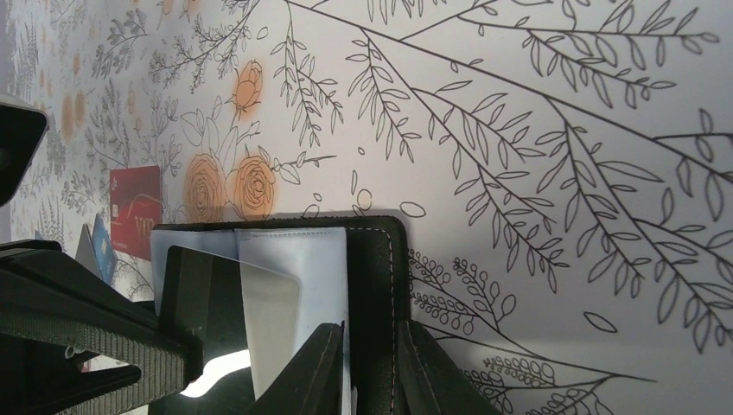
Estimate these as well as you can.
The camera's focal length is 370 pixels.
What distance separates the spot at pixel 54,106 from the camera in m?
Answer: Approx. 0.358 metres
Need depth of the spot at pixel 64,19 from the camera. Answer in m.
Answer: Approx. 0.324 metres
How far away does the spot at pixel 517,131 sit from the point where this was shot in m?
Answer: Approx. 0.079 metres
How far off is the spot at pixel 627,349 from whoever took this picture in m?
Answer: Approx. 0.067 metres
